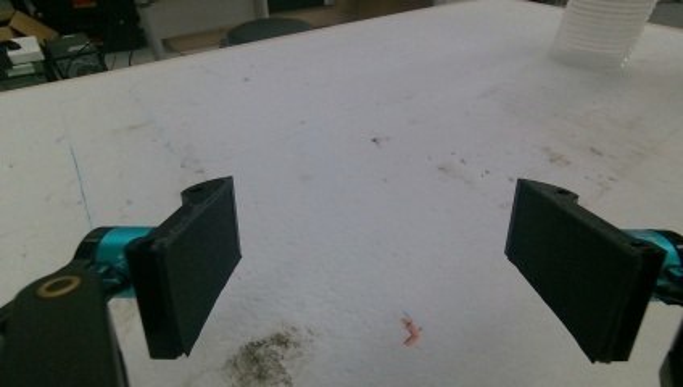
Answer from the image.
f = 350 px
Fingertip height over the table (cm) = 4.7
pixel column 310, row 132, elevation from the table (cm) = 0.0
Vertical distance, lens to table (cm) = 12.4
